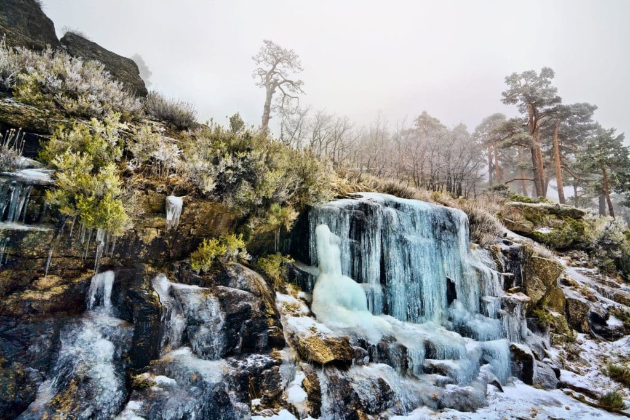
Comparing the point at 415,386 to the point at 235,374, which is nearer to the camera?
the point at 235,374

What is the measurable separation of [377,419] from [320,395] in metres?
0.99

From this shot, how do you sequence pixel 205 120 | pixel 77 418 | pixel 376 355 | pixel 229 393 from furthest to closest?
pixel 205 120
pixel 376 355
pixel 229 393
pixel 77 418

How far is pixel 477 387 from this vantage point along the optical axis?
18.5 feet

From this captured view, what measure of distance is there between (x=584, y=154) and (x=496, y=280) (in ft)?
46.5

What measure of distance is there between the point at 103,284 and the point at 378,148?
20.4 metres

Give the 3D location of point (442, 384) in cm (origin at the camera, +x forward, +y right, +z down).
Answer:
(538, 252, 343)

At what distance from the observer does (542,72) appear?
2184cm

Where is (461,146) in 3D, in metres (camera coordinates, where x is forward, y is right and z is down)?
(23.73, 12.76, -5.51)

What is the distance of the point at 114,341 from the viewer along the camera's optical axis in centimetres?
370

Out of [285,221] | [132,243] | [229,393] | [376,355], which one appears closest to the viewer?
[229,393]

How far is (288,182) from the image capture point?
254 inches

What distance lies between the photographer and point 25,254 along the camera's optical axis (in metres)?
3.68

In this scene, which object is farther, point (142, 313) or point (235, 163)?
point (235, 163)

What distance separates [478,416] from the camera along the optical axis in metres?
4.80

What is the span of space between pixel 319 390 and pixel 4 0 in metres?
12.7

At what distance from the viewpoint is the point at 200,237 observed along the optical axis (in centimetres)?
529

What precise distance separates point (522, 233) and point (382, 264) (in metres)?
9.12

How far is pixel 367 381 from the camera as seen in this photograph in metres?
4.76

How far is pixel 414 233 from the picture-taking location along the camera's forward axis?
8258 millimetres

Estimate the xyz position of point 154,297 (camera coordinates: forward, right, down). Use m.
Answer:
(4.18, -2.46, 1.35)

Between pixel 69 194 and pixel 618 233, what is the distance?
59.3 feet
